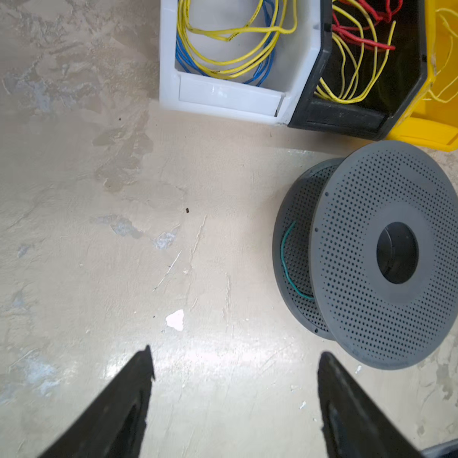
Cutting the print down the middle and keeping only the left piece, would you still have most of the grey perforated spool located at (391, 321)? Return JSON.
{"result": "no"}
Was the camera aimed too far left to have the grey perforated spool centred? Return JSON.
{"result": "yes"}
